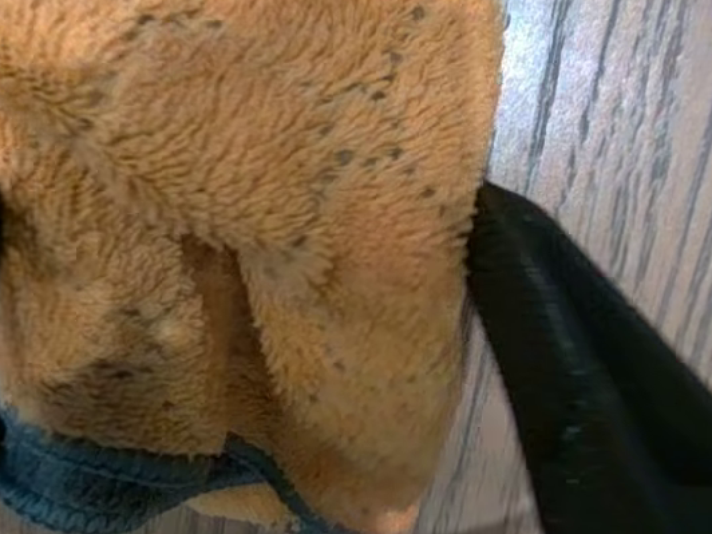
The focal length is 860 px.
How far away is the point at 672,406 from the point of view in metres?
0.091

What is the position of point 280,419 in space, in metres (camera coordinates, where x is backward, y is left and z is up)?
(-0.141, 0.013, -0.025)

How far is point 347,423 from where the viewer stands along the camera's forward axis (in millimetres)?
137

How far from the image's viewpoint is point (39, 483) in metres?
0.124

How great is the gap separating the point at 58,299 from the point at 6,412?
0.86 inches

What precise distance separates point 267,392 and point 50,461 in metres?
0.036

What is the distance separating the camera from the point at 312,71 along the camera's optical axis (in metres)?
0.097

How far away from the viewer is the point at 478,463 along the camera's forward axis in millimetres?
187

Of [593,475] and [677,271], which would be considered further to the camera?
[677,271]

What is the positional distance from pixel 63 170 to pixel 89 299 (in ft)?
0.061

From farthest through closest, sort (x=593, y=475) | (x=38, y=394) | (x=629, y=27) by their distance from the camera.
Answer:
(x=629, y=27) → (x=38, y=394) → (x=593, y=475)

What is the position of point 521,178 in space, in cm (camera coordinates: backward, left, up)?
(-17.0, -2.9, 1.7)

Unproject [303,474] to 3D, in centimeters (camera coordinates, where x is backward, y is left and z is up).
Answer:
(-14.7, 0.9, -3.5)

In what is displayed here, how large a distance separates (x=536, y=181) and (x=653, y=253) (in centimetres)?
2.7

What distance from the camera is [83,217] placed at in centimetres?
10.7

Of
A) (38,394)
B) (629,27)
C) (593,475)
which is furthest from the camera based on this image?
(629,27)

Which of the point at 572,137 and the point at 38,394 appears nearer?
the point at 38,394

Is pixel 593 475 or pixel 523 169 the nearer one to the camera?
pixel 593 475

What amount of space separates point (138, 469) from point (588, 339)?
0.069m

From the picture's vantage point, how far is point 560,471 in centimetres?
9.6

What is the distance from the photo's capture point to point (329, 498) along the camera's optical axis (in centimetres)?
14.7

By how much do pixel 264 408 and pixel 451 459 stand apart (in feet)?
0.190

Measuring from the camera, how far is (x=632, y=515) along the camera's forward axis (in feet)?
0.270
